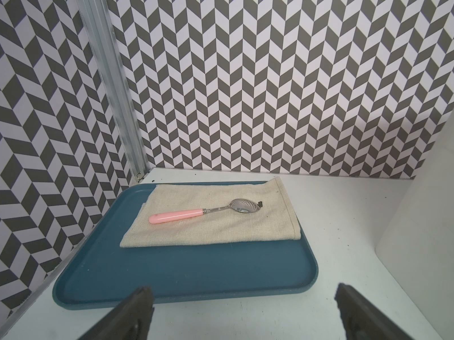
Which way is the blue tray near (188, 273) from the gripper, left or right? Left
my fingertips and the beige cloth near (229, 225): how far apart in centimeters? 20.0 cm
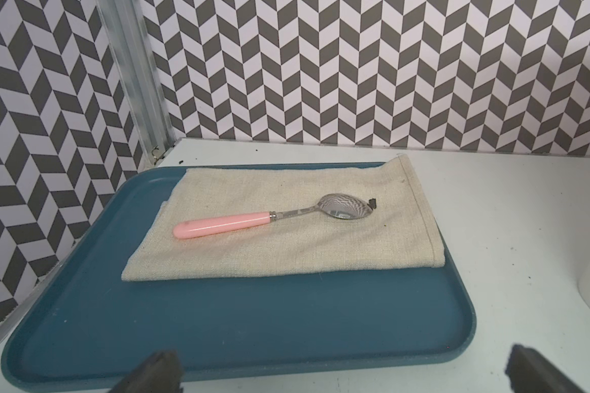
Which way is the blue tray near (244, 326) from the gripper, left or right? Left
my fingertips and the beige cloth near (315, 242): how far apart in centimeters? 20.1 cm
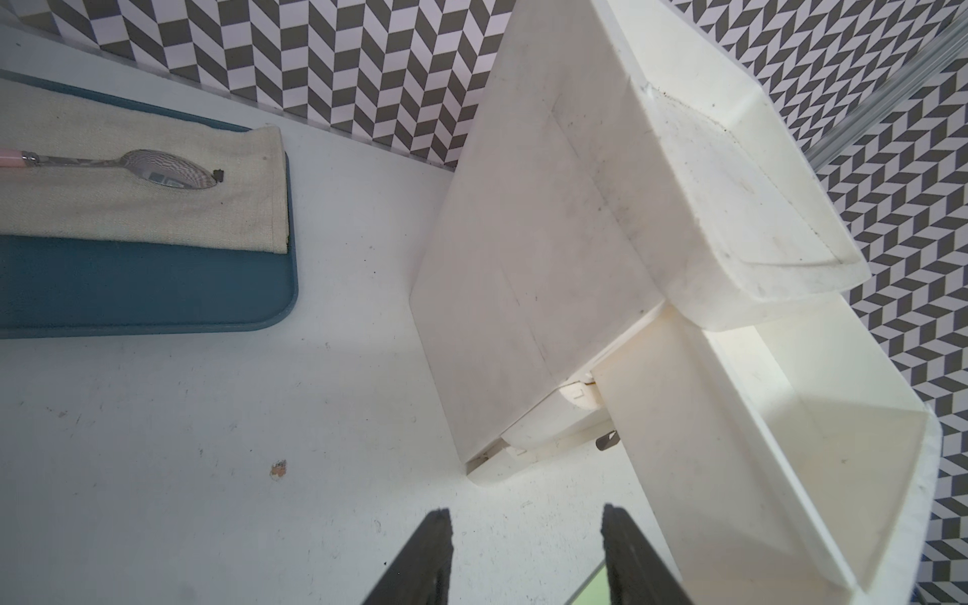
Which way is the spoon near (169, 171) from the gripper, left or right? Left
